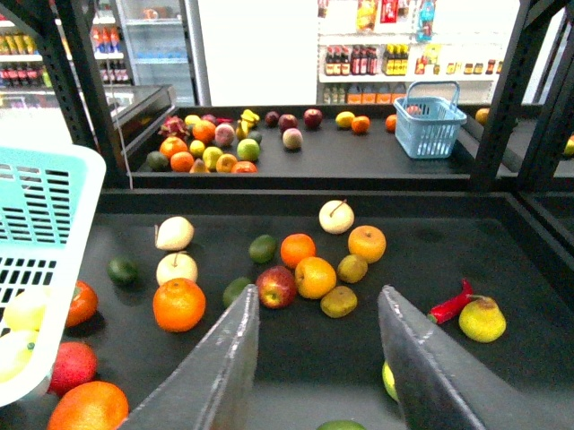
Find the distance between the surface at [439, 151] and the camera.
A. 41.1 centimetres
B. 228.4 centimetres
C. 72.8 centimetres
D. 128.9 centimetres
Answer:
D. 128.9 centimetres
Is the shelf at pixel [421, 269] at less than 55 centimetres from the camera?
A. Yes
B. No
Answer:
B. No
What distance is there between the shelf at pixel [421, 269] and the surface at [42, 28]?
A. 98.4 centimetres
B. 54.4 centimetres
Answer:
A. 98.4 centimetres
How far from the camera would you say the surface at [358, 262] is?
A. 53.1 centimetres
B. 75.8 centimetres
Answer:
B. 75.8 centimetres
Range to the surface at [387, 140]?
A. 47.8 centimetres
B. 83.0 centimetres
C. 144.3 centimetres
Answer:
C. 144.3 centimetres
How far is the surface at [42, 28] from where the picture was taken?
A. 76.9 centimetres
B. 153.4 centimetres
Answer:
A. 76.9 centimetres
